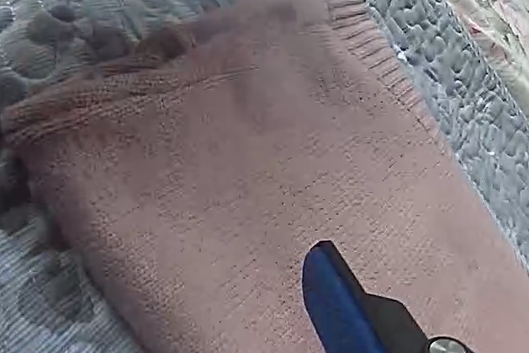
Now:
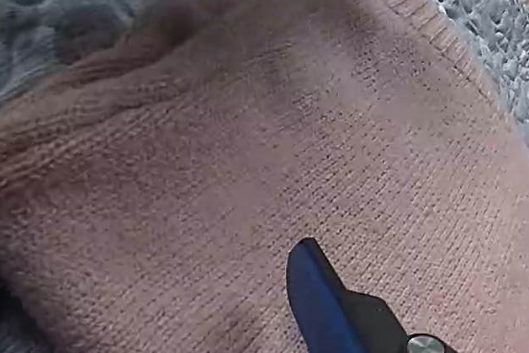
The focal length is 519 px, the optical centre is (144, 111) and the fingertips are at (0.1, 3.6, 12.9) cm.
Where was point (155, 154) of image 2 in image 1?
[152, 127]
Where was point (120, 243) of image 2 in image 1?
[126, 182]
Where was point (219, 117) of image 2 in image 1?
[199, 110]
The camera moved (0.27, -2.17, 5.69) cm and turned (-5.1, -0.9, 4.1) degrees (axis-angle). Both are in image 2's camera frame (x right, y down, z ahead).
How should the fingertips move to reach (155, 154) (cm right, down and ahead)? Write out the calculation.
In image 1: (152, 127)
Lens distortion: small
With the camera's turn undone = (152, 127) rotated by (5.1, 0.9, -4.1) degrees = (160, 80)
Shift in y = 80 − 154 = -74 px
Pixels from centre = 80 − 111 = -31 px
Depth = (focal length × move down − pixels from centre × move ahead) / shift = (519 × (-2.17) − (-31) × 5.69) / (-74) = (-1126.23 − (-176.39)) / (-74) = -949.84 / (-74) = 12.8 cm
Right of the camera = (x − centre x) × depth / focal length = (155 − 144) × 12.8 / 519 = 0.3 cm
Down from the camera = (y − centre y) × depth / focal length = (154 − 111) × 12.8 / 519 = 1.1 cm
Offset = (right, down, depth) − fingertips = (0.3, 1.1, 12.8) − (0.1, 3.6, 12.9) = (0.2, -2.5, -0.1) cm
Between the fingers? no
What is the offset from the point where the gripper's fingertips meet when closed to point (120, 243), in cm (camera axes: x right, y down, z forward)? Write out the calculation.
In image 1: (126, 182)
Lens distortion: small
With the camera's turn undone = (126, 182) rotated by (5.1, 0.9, -4.1) degrees = (138, 136)
Shift in y = 136 − 243 = -107 px
Pixels from centre = 136 − 111 = 25 px
Depth = (focal length × move down − pixels from centre × move ahead) / shift = (519 × (-2.17) − 25 × 5.69) / (-107) = (-1126.23 − 142.25) / (-107) = -1268.48 / (-107) = 11.9 cm
Right of the camera = (x − centre x) × depth / focal length = (120 − 144) × 11.9 / 519 = -0.6 cm
Down from the camera = (y − centre y) × depth / focal length = (243 − 111) × 11.9 / 519 = 3.0 cm
Offset = (right, down, depth) − fingertips = (-0.6, 3.0, 11.9) − (0.1, 3.6, 12.9) = (-0.7, -0.6, -1.0) cm
Between the fingers? yes
